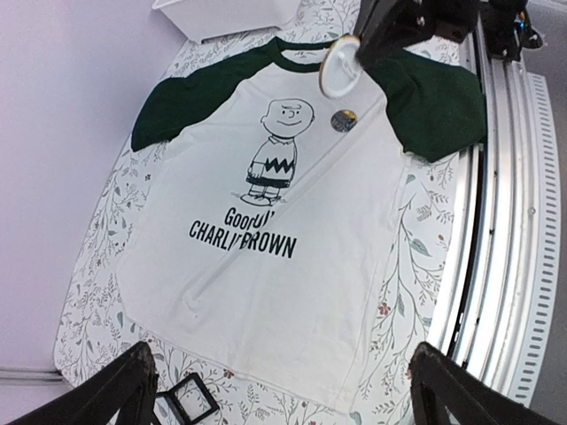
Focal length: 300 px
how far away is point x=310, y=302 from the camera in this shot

15.4 in

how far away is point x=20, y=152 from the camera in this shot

16.9 in

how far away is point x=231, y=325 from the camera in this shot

16.4 in

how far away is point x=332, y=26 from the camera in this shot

22.6 in

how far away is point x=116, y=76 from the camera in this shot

23.4 in

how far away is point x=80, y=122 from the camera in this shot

21.3 in

